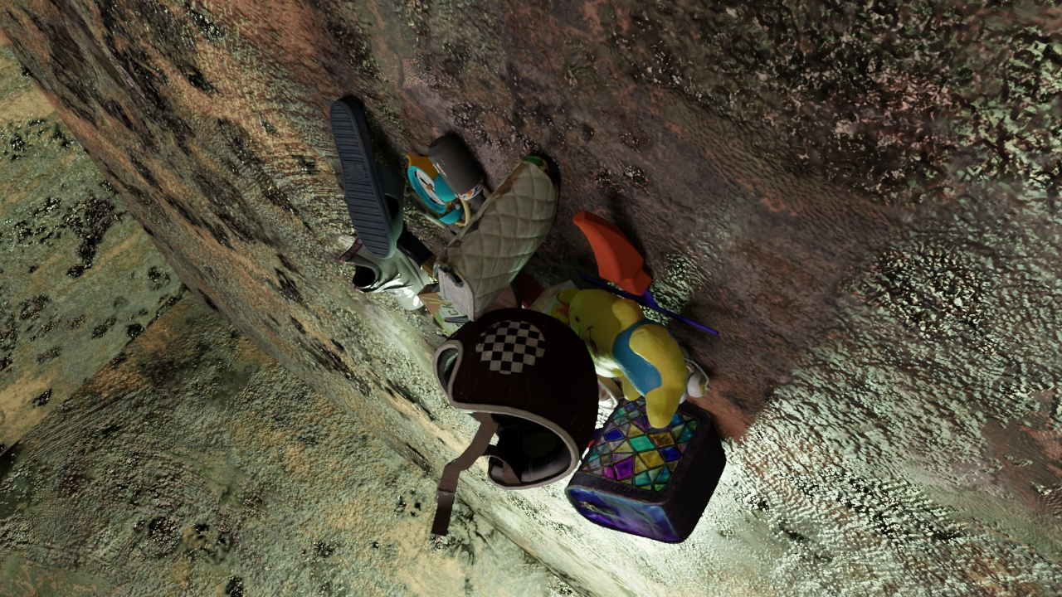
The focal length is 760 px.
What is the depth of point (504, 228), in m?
0.915
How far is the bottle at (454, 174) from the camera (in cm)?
104.6
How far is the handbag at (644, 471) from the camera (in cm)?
118.8
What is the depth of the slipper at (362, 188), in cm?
120.1
